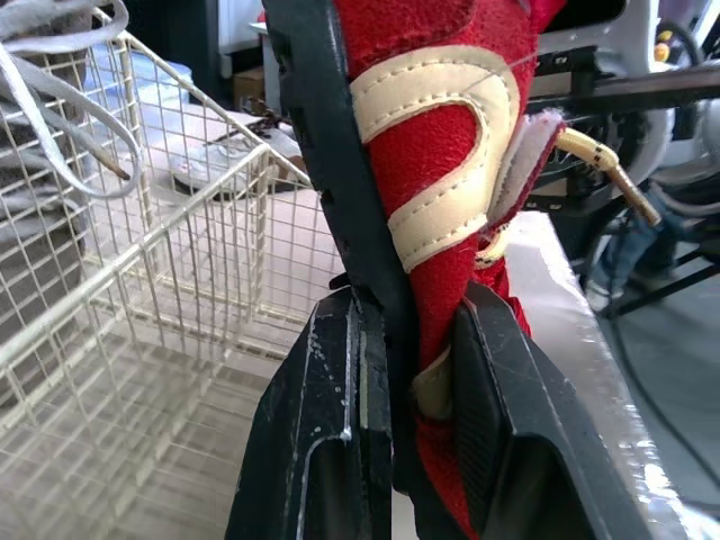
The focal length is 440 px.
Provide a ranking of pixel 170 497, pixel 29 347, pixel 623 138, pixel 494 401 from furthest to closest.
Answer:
pixel 170 497
pixel 623 138
pixel 29 347
pixel 494 401

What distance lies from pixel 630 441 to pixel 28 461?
343 mm

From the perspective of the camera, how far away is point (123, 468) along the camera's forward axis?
22.3 cm

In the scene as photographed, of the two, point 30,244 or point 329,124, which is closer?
point 329,124

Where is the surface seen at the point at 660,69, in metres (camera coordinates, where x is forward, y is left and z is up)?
(0.147, -0.098, 0.065)

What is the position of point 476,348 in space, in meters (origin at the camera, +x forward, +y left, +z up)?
(0.069, -0.017, -0.013)

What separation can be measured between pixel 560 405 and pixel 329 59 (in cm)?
6.2

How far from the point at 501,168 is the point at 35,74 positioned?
152 mm

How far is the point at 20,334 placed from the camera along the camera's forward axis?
0.104m

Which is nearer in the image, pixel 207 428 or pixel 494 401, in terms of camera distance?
pixel 494 401

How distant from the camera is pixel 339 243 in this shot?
7.9cm

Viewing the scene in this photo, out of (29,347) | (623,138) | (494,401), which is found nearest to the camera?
(494,401)

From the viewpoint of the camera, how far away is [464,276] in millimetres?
76

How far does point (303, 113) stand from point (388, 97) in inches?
0.56

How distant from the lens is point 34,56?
0.539 feet

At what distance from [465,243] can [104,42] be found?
19.9 cm

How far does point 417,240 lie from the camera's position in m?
0.073

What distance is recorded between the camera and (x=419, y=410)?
84 millimetres

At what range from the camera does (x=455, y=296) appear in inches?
2.99

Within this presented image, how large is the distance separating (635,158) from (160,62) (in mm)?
210

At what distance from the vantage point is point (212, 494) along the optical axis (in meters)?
0.217

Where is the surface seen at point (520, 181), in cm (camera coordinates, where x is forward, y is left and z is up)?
(8.3, -2.9, 1.5)

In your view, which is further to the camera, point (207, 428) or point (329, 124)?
point (207, 428)
